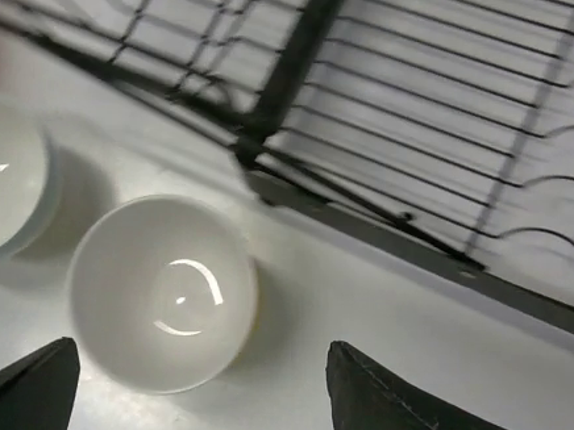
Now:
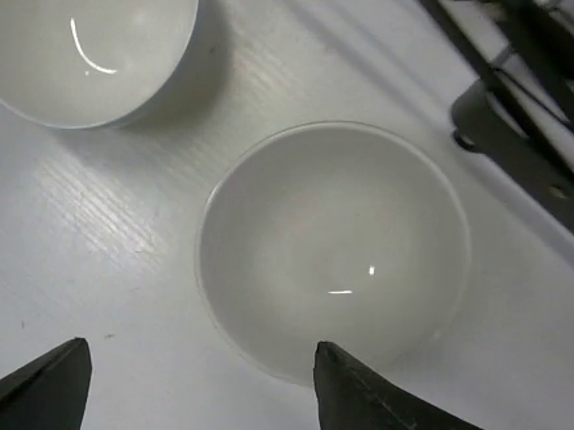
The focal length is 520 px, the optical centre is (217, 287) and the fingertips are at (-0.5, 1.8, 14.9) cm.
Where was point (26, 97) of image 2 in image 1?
out of view
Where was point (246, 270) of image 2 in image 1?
[123, 326]
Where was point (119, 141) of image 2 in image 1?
[29, 268]
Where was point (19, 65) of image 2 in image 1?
out of view
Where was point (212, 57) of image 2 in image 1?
[85, 195]
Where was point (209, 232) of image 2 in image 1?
[78, 300]
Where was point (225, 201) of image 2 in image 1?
[85, 271]
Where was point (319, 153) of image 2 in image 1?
[147, 226]
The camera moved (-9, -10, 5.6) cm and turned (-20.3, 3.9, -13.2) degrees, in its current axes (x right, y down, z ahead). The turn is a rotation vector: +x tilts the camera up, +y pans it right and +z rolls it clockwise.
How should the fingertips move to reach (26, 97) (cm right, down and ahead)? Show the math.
Same point in image 1: out of view, so can't triangulate
Depth ≈ 25.7 cm
Right of the camera = (x − centre x) × depth ÷ focal length = (26 − 217) × 25.7 ÷ 520 = -9.4 cm
Down from the camera = (y − centre y) × depth ÷ focal length = (97 − 287) × 25.7 ÷ 520 = -9.4 cm
Offset = (right, down, depth) − fingertips = (-9.4, -9.4, 25.7) − (-0.5, 1.8, 14.9) = (-8.9, -11.2, 10.8) cm
Would the fingertips close on that exact spot? no
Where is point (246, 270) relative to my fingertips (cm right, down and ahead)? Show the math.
Same point in image 1: (123, 326)
Lens distortion: small
Without the rotation = (123, 326) rotated by (20.3, -3.9, 13.2) degrees = (96, 110)
Parallax in y = 110 − 270 = -160 px
Pixels from centre = 110 − 287 = -177 px
Depth = (focal length × move down − pixels from centre × move ahead) ÷ parallax = (520 × (-10) − (-177) × 5.6) ÷ (-160) = (-5200 − (-991.2)) ÷ (-160) = -4208.8 ÷ (-160) = 26.3 cm
Right of the camera = (x − centre x) × depth ÷ focal length = (246 − 217) × 26.3 ÷ 520 = 1.5 cm
Down from the camera = (y − centre y) × depth ÷ focal length = (270 − 287) × 26.3 ÷ 520 = -0.9 cm
Offset = (right, down, depth) − fingertips = (1.5, -0.9, 26.3) − (-0.5, 1.8, 14.9) = (2.0, -2.7, 11.4) cm
Would the fingertips close on that exact spot? no
